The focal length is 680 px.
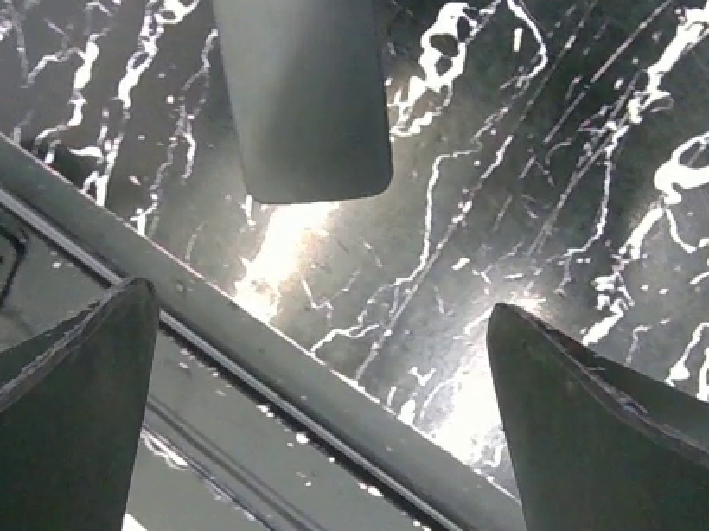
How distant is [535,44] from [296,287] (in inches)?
7.03

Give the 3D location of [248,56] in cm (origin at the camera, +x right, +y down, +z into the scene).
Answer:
(-2.5, -4.9, 15.6)

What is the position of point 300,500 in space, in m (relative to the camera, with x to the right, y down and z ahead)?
(-0.032, 0.137, 0.398)

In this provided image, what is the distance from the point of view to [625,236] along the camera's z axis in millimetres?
328

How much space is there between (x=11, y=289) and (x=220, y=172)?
175 mm

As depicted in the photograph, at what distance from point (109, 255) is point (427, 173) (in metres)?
0.210

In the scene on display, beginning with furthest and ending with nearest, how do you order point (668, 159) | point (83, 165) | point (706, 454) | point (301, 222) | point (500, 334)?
point (83, 165) > point (301, 222) > point (668, 159) > point (500, 334) > point (706, 454)

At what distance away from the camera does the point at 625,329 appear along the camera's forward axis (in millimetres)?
333

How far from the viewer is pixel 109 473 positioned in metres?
0.120

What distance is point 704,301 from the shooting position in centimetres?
32.1

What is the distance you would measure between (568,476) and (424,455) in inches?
11.18

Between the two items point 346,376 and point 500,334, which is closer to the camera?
point 500,334

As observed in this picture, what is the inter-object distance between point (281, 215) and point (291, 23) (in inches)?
9.08

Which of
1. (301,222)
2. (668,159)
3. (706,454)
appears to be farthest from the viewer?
(301,222)

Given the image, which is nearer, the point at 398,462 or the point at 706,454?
the point at 706,454

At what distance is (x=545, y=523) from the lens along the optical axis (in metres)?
0.116

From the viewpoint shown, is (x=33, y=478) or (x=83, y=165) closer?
(x=33, y=478)

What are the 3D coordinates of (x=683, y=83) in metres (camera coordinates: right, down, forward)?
(0.151, -0.083, 0.311)

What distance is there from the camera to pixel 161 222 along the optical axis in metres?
0.403

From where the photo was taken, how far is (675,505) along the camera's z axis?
7.3cm

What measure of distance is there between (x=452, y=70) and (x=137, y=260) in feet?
0.728

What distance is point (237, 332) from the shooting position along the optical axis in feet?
1.322

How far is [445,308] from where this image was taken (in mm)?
358
